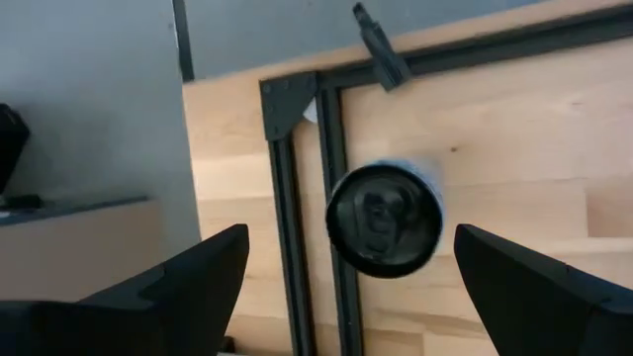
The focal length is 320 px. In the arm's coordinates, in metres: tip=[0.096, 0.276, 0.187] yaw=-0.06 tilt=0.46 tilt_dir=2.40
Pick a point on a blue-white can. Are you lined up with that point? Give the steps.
Blue-white can: at (385, 218)
Spot straight below the gripper: (376, 214)
Offset right in the picture ≈ 0.004 m
Offset up in the picture ≈ -0.002 m
Picture right, in the arm's axes = (cos(yaw), sin(yaw)) = (cos(-0.06), sin(-0.06)) = (0.998, -0.060)
Picture up, in the arm's axes = (-sin(yaw), cos(yaw)) = (0.060, 0.998)
Move = offset right × picture right + offset up × picture up = 0.004 × (0.998, -0.060) + (-0.002) × (0.060, 0.998) = (0.004, -0.002) m
Target = tip + move = (0.096, 0.276) + (0.004, -0.002) = (0.100, 0.274) m
Length of the move = √(0.004² + (-0.002)²) = 0.004 m
Lined up (within 0.02 m)? 0.004 < 0.02, so yes
